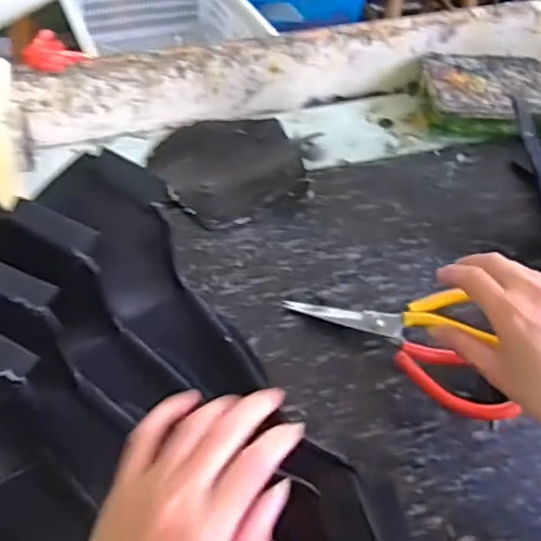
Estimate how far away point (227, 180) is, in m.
0.608
